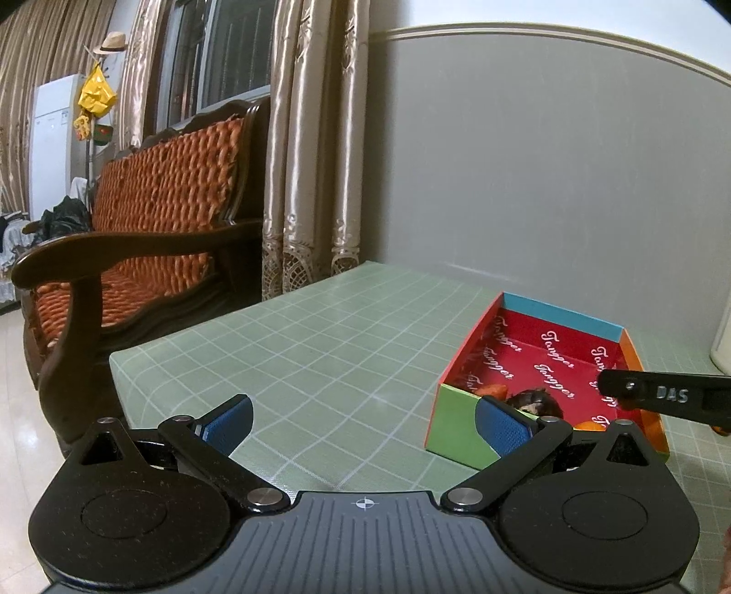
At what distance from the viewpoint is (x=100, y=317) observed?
0.50 meters

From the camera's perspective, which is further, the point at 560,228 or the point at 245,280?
the point at 245,280

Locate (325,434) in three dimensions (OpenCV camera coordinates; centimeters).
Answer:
(-2.8, 8.8, 24.1)

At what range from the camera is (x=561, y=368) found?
1.137ft

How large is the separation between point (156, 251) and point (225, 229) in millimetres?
175

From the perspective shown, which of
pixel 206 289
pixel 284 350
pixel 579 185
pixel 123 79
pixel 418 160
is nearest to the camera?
pixel 284 350

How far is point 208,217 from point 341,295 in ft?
1.64

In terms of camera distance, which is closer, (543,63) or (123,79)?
(543,63)

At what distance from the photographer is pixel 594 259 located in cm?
52.4

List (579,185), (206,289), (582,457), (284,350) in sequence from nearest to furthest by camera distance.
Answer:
1. (582,457)
2. (284,350)
3. (579,185)
4. (206,289)

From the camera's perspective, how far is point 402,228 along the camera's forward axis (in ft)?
2.42

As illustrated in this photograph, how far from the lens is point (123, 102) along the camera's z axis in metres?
1.32

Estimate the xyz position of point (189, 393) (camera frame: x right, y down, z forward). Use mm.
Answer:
(-150, 67, 262)

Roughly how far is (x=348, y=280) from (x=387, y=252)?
21.6 cm

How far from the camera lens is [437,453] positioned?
8.95 inches

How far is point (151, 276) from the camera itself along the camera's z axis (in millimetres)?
969

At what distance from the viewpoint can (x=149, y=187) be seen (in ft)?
3.37

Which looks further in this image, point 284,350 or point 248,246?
point 248,246

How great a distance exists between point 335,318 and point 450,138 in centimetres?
46.0

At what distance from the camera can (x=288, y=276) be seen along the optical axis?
0.71m

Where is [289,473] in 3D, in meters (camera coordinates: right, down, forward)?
(-0.048, 0.101, 0.199)

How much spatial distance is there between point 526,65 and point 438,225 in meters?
0.40

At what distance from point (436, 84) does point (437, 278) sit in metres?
0.42
